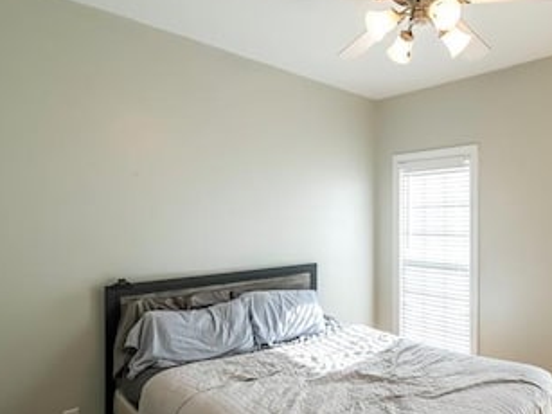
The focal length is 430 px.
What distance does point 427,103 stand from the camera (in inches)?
143

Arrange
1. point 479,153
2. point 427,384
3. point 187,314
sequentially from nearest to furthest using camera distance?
point 427,384, point 187,314, point 479,153

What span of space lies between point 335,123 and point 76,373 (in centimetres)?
259

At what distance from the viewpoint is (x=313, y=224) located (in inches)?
144

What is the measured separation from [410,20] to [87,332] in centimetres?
236

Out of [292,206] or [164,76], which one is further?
[292,206]

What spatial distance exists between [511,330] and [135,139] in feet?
9.39

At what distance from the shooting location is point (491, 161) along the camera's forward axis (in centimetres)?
310

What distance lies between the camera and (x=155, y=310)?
8.78 feet

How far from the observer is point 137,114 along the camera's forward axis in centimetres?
291

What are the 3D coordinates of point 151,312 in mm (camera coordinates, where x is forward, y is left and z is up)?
(2600, 641, -595)

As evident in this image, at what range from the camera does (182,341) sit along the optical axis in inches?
98.7

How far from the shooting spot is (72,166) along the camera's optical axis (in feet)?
8.85

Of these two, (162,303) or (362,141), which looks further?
(362,141)

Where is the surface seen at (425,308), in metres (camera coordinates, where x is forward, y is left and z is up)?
(3.60, -1.34, -0.91)

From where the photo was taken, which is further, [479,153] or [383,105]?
[383,105]

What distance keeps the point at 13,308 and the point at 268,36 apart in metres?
2.07

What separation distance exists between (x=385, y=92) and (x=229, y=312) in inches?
94.4

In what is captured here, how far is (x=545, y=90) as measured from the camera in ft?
9.04

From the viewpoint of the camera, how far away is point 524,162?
287cm

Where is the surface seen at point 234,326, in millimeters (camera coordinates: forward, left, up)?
(2670, 213, -722)

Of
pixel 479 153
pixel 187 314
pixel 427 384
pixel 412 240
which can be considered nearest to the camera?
pixel 427 384

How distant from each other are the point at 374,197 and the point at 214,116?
168cm
